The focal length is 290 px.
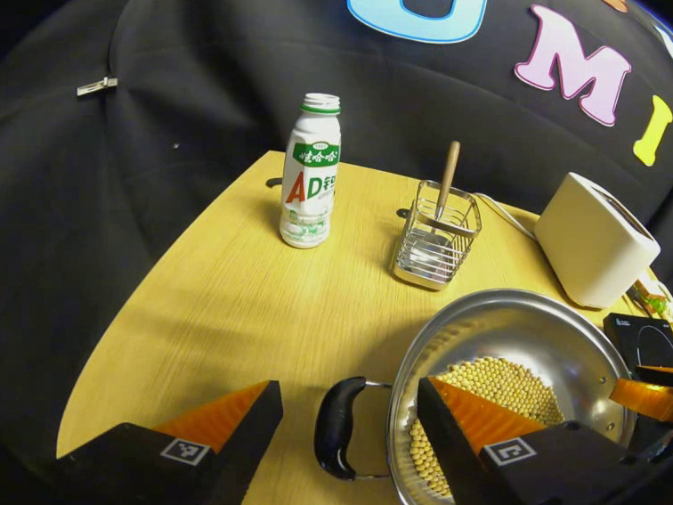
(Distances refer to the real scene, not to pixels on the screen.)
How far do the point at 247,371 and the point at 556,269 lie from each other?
49.0 cm

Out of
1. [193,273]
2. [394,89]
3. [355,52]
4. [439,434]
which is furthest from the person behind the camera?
[394,89]

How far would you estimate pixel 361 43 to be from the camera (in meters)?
0.443

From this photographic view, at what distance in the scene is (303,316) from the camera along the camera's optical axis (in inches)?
10.77

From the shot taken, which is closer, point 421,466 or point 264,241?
point 421,466

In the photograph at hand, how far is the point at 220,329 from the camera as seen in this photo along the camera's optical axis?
0.244m

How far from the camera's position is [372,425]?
19.4cm

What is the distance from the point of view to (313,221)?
32.1 centimetres

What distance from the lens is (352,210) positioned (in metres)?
0.438

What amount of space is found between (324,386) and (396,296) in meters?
0.144

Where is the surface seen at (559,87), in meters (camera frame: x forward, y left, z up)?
(0.410, -0.520, 0.457)

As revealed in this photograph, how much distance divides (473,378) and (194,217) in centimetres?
72.1

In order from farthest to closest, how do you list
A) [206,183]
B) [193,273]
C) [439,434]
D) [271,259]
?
[206,183]
[271,259]
[193,273]
[439,434]

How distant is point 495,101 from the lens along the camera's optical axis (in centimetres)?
49.7

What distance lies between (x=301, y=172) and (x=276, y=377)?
0.715ft

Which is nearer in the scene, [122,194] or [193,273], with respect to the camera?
[193,273]

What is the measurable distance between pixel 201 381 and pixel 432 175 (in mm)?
668

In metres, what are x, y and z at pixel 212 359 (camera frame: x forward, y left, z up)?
(0.218, 0.109, -0.104)

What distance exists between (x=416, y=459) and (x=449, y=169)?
0.355 metres

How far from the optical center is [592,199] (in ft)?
1.003

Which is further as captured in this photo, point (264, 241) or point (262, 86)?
point (262, 86)

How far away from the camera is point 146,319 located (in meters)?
0.228

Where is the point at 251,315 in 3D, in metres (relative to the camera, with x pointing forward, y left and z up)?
(0.263, 0.082, -0.068)
